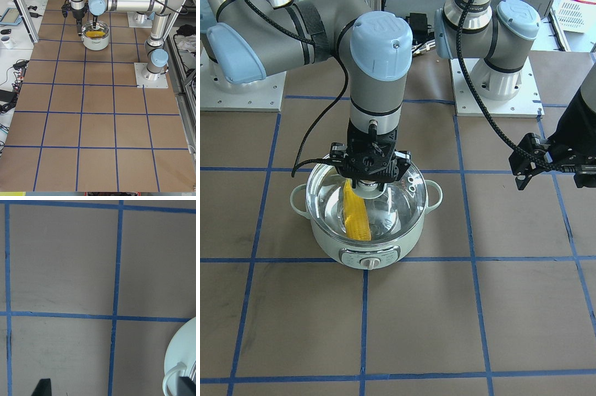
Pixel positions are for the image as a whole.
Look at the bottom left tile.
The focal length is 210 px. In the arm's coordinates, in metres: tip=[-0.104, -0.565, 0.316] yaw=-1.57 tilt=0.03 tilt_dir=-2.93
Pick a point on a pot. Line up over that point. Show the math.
Pot: pixel (184, 347)
Spot straight below the gripper: (101, 314)
Error right in the picture ≈ 0.160 m
Error up in the picture ≈ -0.053 m
Picture right, in the arm's axes = (cos(yaw), sin(yaw)) = (cos(-1.57), sin(-1.57)) = (0.001, -1.000)
Picture up, in the arm's axes = (-sin(yaw), cos(yaw)) = (1.000, 0.001)
Move = error right × picture right + error up × picture up = 0.160 × (0.001, -1.000) + (-0.053) × (1.000, 0.001) = (-0.053, -0.160) m
Target = tip + move = (-0.104, -0.565) + (-0.053, -0.160) = (-0.157, -0.725) m
Length of the move = √((-0.053)² + (-0.160)²) = 0.169 m
Lined up before moving (within 0.02 m)? 0.169 ≥ 0.02, so no
